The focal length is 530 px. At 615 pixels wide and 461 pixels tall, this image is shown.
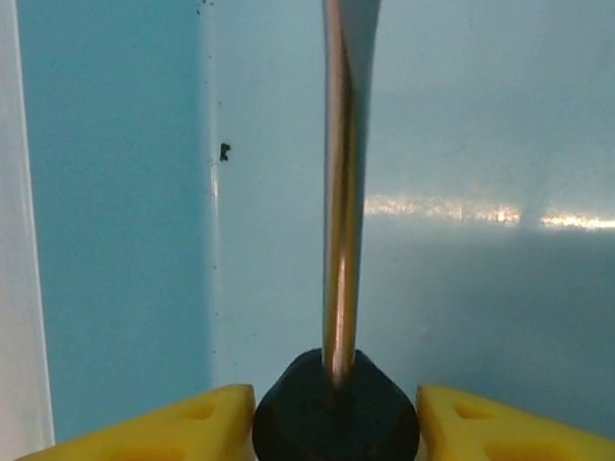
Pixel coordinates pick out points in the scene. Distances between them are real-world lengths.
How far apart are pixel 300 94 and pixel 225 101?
0.027 meters

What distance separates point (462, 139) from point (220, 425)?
0.230ft

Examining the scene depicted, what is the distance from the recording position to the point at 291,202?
137mm

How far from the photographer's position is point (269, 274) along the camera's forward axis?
0.147 metres

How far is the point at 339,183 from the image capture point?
71mm

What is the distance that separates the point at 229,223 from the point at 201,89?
0.126 feet

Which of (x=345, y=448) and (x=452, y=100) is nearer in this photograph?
(x=345, y=448)

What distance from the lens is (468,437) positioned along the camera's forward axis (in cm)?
7.1

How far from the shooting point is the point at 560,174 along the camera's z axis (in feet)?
0.314

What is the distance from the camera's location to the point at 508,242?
10.4 cm

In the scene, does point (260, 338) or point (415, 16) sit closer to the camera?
point (415, 16)

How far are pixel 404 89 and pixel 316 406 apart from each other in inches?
2.63

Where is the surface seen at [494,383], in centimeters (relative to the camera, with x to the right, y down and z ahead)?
(4.0, 3.2, 11.1)

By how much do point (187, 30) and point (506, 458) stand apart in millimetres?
126

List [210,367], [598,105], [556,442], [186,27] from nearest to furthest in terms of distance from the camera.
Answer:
1. [556,442]
2. [598,105]
3. [186,27]
4. [210,367]

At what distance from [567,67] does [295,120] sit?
0.209 ft

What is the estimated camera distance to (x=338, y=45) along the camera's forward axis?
6.1cm

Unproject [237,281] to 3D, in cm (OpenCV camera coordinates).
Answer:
(-2.0, 1.5, 15.5)

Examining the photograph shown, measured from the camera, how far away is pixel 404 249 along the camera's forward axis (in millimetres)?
119

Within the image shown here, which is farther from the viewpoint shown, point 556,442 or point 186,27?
point 186,27

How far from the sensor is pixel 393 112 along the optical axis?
11.4 centimetres

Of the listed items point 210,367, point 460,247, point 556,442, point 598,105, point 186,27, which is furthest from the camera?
point 210,367

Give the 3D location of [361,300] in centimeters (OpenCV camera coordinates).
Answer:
(1.3, 1.7, 12.8)
